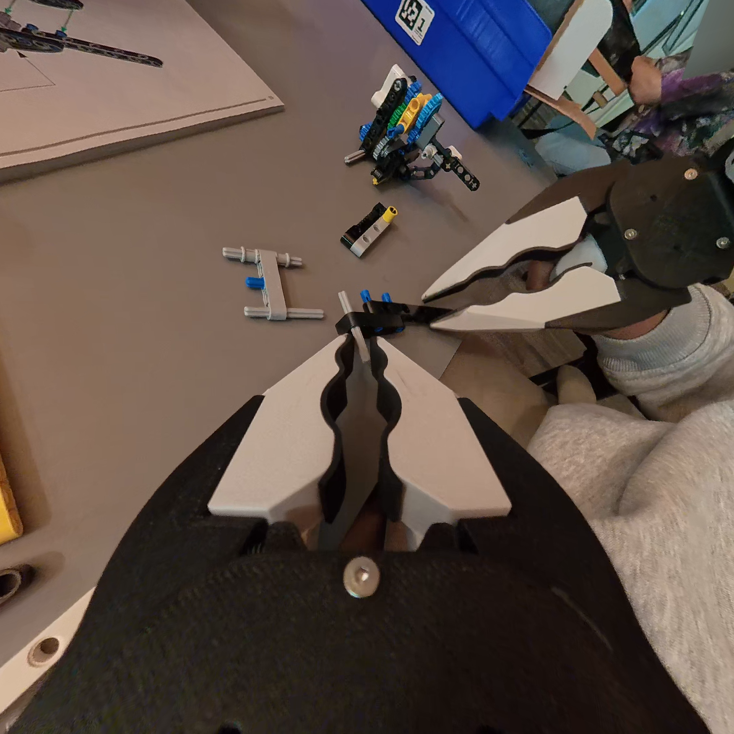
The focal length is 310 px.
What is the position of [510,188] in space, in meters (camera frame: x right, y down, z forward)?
(0.179, -0.222, 0.383)

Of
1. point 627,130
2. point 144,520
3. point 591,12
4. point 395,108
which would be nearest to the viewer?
point 144,520

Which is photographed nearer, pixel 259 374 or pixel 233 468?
pixel 233 468

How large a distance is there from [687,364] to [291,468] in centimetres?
34.5

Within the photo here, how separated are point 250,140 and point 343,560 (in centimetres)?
23.0

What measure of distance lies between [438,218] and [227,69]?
0.586 ft

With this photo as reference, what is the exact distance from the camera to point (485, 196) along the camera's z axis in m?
0.335

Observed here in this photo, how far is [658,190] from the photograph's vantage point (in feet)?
0.542

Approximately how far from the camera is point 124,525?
98 mm

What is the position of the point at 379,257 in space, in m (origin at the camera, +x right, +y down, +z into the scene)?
(0.009, -0.075, 0.209)

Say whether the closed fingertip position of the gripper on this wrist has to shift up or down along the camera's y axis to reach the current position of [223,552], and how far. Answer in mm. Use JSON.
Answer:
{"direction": "down", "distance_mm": 49}

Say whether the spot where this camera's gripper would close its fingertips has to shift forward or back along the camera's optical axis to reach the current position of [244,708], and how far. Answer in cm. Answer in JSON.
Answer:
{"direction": "back", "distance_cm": 11.5}

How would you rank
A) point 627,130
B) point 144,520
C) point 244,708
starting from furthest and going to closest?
point 627,130 → point 144,520 → point 244,708

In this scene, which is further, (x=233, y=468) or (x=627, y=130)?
(x=627, y=130)

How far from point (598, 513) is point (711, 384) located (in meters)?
0.221

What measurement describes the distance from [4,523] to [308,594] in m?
0.092

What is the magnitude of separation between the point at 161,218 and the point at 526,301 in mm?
193

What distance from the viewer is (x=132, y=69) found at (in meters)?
0.161

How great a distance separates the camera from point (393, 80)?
0.208 meters

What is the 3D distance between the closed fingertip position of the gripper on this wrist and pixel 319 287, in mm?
46

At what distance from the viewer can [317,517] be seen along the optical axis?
0.071 metres

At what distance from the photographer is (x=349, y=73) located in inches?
11.28

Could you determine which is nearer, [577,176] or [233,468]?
[233,468]

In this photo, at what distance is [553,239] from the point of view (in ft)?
0.577

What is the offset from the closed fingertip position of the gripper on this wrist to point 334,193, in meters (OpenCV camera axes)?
(-0.022, -0.104, 0.058)

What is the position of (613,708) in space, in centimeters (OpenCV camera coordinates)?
(3.1, 4.2, 3.8)

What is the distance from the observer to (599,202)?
0.568 ft
